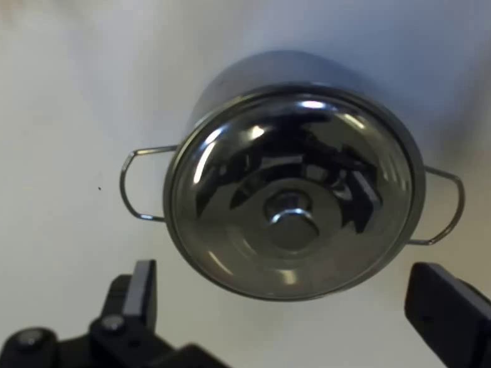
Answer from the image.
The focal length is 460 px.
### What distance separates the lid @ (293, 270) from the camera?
approximately 0.176m

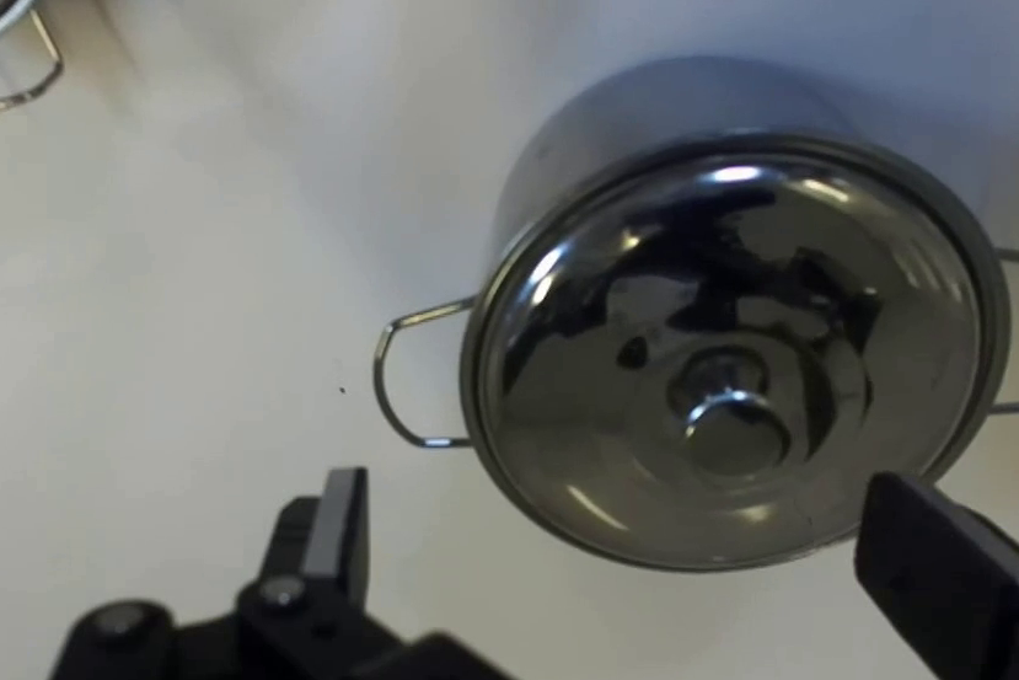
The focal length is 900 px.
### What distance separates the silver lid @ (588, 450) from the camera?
approximately 0.167m

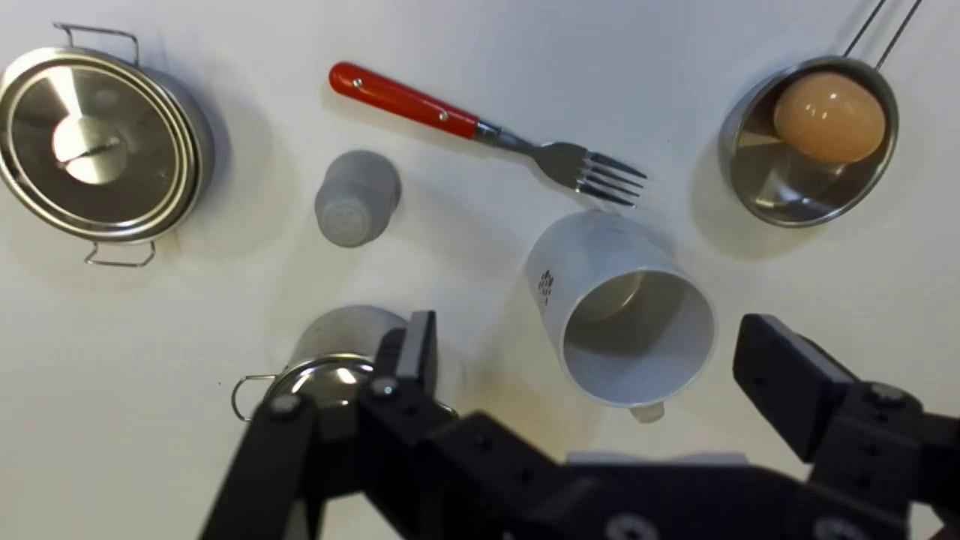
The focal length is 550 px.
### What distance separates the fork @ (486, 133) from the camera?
approximately 0.320m

